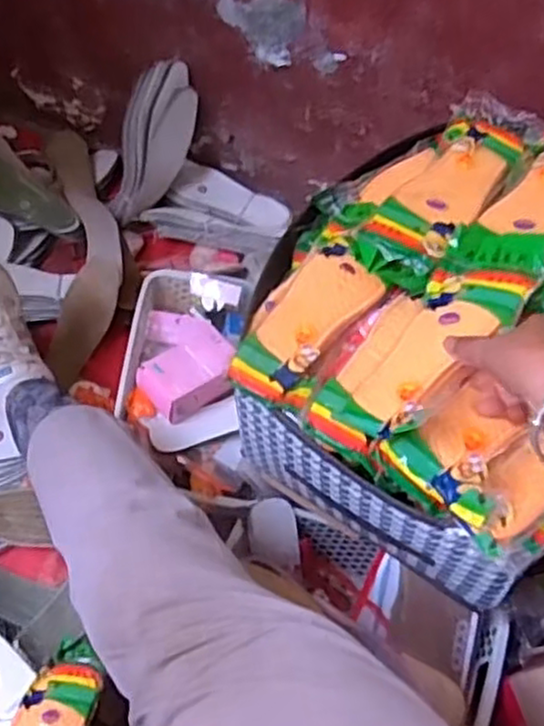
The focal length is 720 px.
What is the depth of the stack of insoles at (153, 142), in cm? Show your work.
Opposite edges: (162, 61), (135, 220)
Real size: about 23.0 cm
Size in the image = sqrt((162 - 135)^2 + (220 - 61)^2) = 161 px
Distance from the camera = focal length * real size / size in the image = 720 * 23.0 / 161 = 102.9 cm
